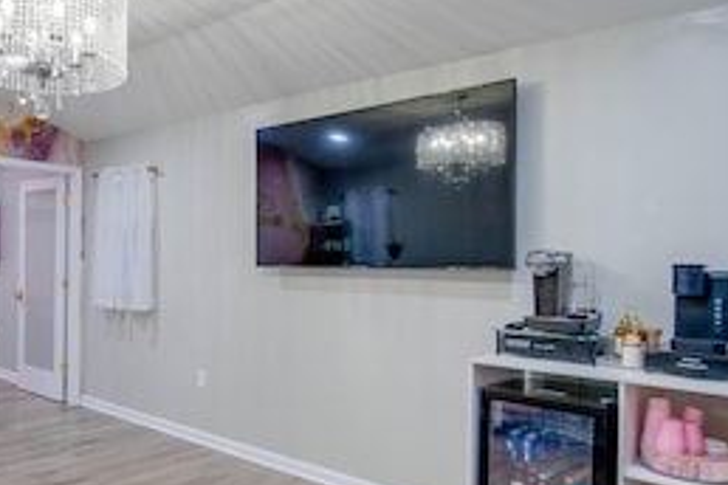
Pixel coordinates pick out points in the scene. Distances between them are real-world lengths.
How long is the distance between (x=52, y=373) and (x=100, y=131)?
7.58 ft

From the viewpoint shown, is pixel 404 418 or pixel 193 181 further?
pixel 193 181

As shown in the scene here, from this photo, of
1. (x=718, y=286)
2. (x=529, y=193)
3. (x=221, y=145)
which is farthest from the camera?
(x=221, y=145)

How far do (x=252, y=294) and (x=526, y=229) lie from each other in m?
1.81

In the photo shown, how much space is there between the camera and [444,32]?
3329 mm

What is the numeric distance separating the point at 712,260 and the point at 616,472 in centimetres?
94

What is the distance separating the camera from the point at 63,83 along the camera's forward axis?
2.43 meters

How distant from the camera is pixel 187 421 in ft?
15.0

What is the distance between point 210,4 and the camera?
10.2 ft

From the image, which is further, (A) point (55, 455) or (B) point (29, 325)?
(B) point (29, 325)

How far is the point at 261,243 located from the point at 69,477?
1879 mm

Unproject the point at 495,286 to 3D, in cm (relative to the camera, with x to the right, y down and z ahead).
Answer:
(58, 23, 344)

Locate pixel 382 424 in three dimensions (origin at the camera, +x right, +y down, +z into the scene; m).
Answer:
(0.05, 1.03, 3.73)

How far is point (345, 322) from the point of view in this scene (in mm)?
3902

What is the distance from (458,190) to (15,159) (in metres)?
3.54

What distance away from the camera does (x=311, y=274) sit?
13.3 feet

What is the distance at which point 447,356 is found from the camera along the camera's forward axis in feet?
11.7

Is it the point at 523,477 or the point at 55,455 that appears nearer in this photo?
the point at 523,477

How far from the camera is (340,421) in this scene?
12.7 ft

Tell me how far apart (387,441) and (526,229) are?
1367 millimetres

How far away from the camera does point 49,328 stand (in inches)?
220

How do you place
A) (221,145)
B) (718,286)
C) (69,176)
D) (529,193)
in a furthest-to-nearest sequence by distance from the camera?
(69,176) → (221,145) → (529,193) → (718,286)

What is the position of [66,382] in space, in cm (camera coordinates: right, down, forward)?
(-271, 126, 532)
